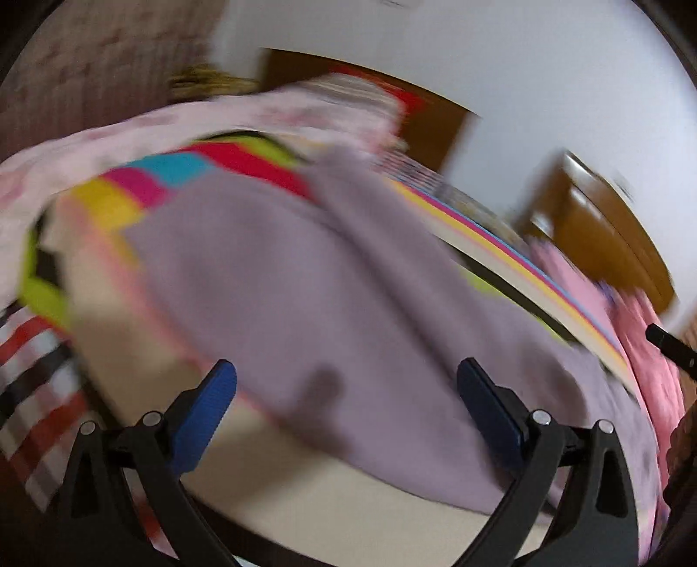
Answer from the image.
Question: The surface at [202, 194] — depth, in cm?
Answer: Depth: 23.8 cm.

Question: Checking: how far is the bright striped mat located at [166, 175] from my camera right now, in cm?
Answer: Somewhere near 23.9 cm.

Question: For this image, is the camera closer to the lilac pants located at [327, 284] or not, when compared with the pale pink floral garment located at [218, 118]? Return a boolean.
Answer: true

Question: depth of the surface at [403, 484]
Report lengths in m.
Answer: It's 0.132 m away.

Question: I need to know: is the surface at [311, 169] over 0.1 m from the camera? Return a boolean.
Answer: true

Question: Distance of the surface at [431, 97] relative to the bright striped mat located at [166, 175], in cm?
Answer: Looks like 156.6 cm.

